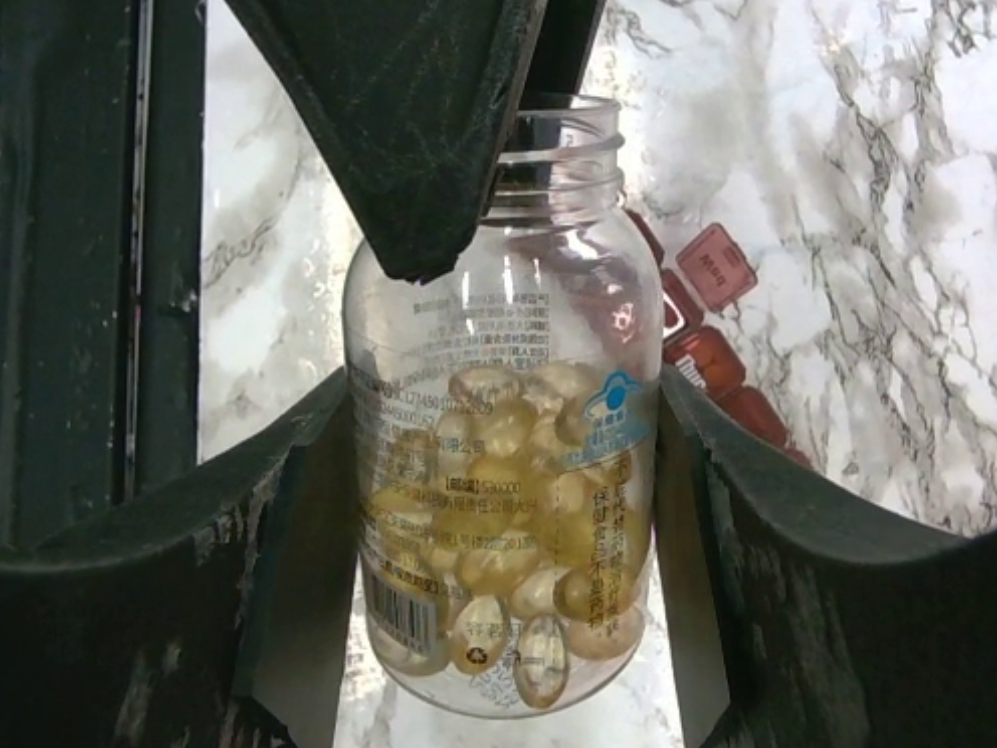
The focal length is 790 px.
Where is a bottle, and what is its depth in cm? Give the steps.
Position in the image: (503, 377)
Endpoints: (356, 418), (657, 399)
Apparent size = sqrt((657 - 356)^2 + (418 - 399)^2) = 302 px
Actual size ≈ 4.6 cm
Depth = focal length * actual size / apparent size = 790 * 4.6 / 302 = 12.0 cm
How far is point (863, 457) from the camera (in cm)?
32.7
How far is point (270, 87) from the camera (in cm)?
36.6
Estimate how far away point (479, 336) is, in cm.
11.0
